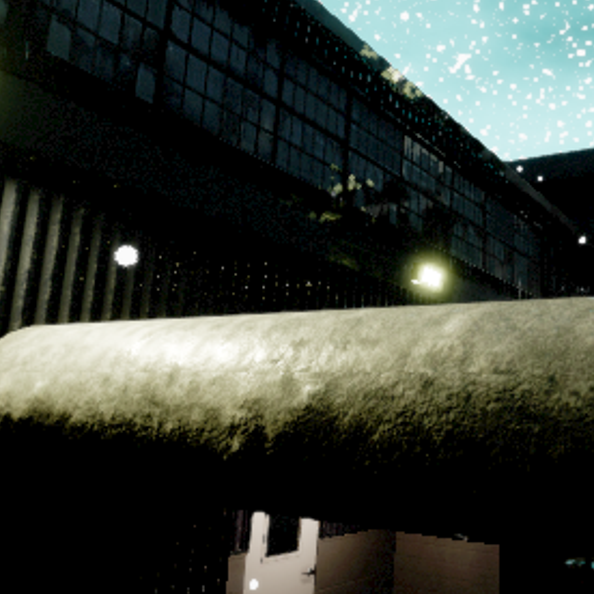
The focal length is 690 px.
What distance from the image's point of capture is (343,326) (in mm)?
3207

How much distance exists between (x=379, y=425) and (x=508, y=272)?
986cm

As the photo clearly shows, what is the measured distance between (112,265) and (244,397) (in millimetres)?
2779

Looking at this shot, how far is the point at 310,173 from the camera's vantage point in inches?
308

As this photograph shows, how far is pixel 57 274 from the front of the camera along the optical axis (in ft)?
17.7

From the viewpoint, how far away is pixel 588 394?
7.34ft

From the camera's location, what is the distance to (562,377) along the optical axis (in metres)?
2.32

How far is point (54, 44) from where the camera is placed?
18.5 feet

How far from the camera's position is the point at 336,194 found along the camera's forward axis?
26.8ft

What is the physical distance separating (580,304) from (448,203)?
7.96m

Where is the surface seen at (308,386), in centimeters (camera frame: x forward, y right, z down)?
(306, 8, 39)

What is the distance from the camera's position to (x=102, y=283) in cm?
565

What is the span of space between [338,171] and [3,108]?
394cm

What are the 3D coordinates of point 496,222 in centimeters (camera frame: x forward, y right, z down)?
(1160, 353, -130)

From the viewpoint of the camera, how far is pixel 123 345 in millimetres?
4091

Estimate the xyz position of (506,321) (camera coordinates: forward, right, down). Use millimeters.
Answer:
(2657, 855, 100)

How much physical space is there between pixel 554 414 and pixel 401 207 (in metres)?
7.15
